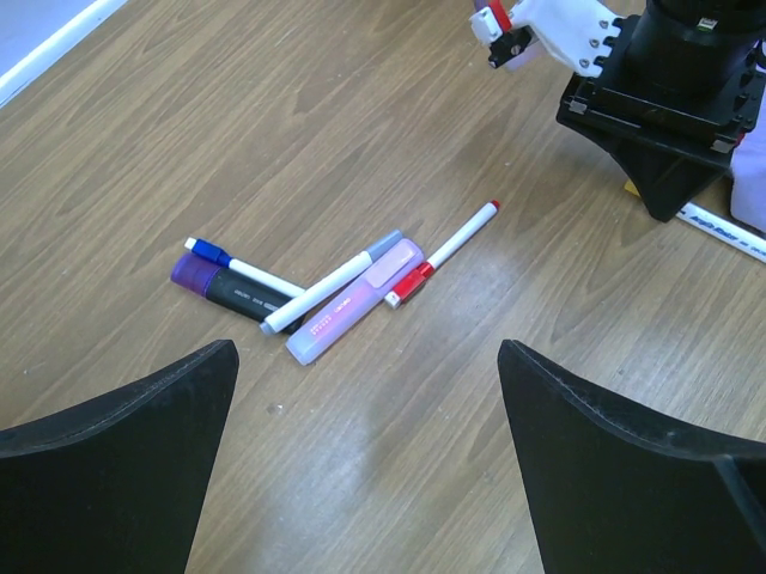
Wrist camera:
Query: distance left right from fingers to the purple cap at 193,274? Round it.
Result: left 14 cm
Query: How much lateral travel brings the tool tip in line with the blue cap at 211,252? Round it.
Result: left 13 cm
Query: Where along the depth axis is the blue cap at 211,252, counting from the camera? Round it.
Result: approximately 36 cm
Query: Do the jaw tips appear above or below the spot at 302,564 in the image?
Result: above
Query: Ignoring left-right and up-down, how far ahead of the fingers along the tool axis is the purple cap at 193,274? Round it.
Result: approximately 15 cm
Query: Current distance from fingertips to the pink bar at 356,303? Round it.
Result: approximately 18 cm
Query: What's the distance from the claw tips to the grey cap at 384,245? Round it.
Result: approximately 20 cm
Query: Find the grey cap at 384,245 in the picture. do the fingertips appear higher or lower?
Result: lower
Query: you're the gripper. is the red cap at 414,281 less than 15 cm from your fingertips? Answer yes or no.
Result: no
